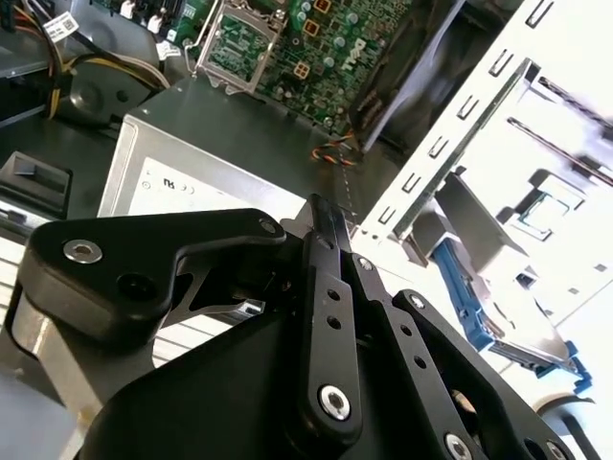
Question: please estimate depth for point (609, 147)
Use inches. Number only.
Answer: 13.9

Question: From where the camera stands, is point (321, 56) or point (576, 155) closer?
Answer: point (321, 56)

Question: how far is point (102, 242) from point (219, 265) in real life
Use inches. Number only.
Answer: 1.2

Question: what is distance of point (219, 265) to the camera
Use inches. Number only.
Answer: 3.9

